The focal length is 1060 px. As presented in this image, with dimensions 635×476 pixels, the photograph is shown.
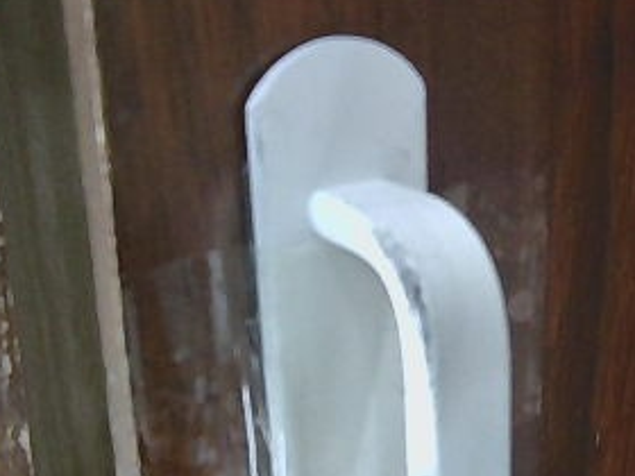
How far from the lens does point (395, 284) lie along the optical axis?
0.158 m

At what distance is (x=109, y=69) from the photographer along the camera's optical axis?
0.188 m

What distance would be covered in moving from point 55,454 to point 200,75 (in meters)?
0.077

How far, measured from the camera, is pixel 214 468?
0.197 metres

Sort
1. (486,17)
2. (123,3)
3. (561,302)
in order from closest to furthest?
(123,3)
(486,17)
(561,302)

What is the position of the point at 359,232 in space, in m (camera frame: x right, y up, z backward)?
(0.007, 0.001, -0.173)

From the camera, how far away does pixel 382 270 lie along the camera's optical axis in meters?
0.163

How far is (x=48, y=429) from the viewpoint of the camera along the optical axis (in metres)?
0.203

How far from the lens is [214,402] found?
198mm

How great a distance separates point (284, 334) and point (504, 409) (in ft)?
0.185

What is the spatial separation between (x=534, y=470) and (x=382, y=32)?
0.120m

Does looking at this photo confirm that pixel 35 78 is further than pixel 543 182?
No

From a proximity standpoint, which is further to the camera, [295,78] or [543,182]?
[543,182]

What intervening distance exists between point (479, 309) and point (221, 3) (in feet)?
0.252

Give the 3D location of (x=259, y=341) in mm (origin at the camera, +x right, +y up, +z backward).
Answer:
(-11, -19, -196)

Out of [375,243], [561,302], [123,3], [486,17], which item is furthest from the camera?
[561,302]

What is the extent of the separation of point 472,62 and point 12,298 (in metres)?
0.105

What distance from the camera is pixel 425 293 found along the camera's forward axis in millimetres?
154

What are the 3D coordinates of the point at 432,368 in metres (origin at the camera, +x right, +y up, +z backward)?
(0.016, -0.018, -0.148)

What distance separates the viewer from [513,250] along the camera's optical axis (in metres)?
0.243

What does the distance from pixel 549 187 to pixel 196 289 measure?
0.092 metres

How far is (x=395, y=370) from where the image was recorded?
198mm
